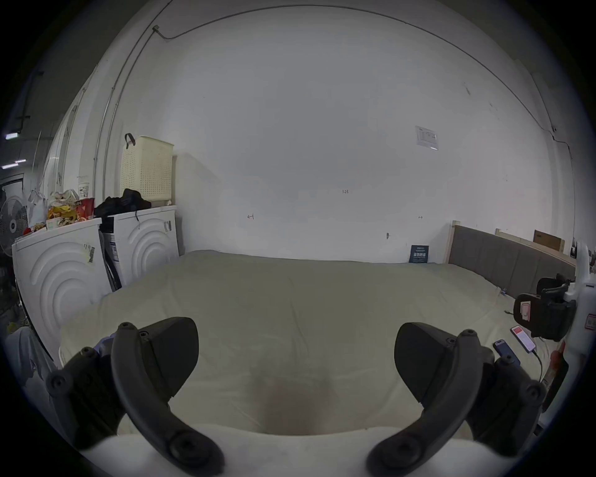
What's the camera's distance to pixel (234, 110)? 104.7 centimetres.
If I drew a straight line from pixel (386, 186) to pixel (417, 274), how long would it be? That's roughly 62.1 centimetres.
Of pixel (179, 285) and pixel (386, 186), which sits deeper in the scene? Farther: pixel (386, 186)
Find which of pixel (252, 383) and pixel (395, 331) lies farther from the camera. Pixel (395, 331) is the more distant one.
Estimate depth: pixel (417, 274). The camera is 88.5 centimetres from pixel (417, 274).
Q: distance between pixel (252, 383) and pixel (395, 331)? Just about 44.5 centimetres.
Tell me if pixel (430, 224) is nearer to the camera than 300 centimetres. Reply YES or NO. YES
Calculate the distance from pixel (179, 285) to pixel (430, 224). 164.6 centimetres or so.
